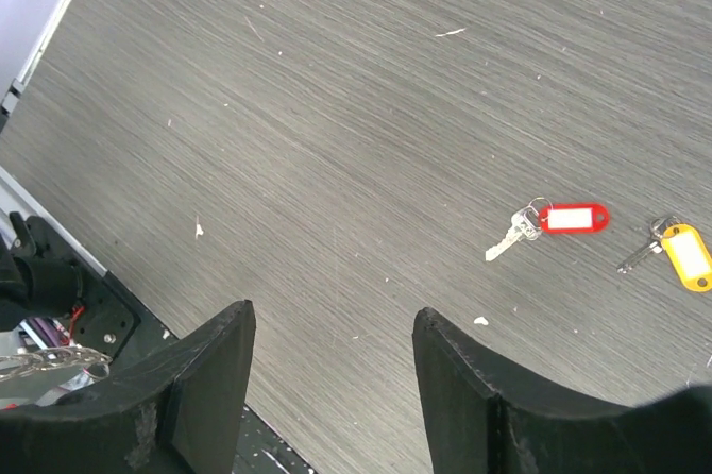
**If every pixel's x is replaced by the image width minus x, which side of the red tag near 559,220 does the yellow tag near 687,256 land on, right or left?**
left

**If this photo were rotated 90 degrees counterclockwise, would the yellow tag near 687,256 be above or below the red tag near 559,220?**
above

